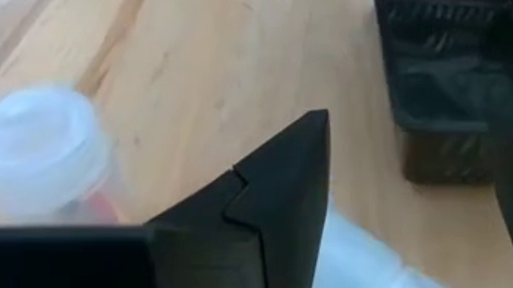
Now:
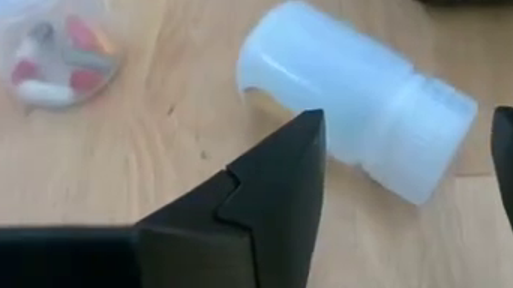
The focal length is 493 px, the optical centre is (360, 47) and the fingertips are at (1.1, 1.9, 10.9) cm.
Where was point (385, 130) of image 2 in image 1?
out of view
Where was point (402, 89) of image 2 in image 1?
[392, 287]
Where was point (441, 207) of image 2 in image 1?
out of view
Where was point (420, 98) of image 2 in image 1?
out of view
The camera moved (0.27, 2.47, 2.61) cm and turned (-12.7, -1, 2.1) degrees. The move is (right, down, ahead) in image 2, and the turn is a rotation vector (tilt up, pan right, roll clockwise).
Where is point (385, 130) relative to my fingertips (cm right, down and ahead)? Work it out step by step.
Same point in image 1: out of view, so can't triangulate
Depth ≈ 12.2 cm
Right of the camera = (x - centre x) * depth / focal length = (385 - 360) * 12.2 / 493 = 0.6 cm
Down from the camera = (y - centre y) * depth / focal length = (130 - 47) * 12.2 / 493 = 2.1 cm
Offset = (right, down, depth) - fingertips = (0.6, 2.1, 12.2) - (1.1, 1.9, 10.9) = (-0.5, 0.2, 1.3) cm
Between the fingers? maybe
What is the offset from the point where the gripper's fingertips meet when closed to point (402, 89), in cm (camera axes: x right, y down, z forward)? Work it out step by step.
Same point in image 1: (392, 287)
Lens distortion: small
Without the rotation = (392, 287) rotated by (12.7, 1, -2.1) degrees = (404, 162)
Disparity in y = 162 - 89 = 73 px
Pixels from centre = 162 - 47 = 115 px
Depth = (focal length * move down - pixels from centre * move ahead) / disparity = (493 * 2.47 - 115 * 2.61) / 73 = (1217.71 - 300.15) / 73 = 917.56 / 73 = 12.6 cm
Right of the camera = (x - centre x) * depth / focal length = (402 - 360) * 12.6 / 493 = 1.1 cm
Down from the camera = (y - centre y) * depth / focal length = (89 - 47) * 12.6 / 493 = 1.1 cm
Offset = (right, down, depth) - fingertips = (1.1, 1.1, 12.6) - (1.1, 1.9, 10.9) = (0.0, -0.8, 1.7) cm
Between the fingers? no
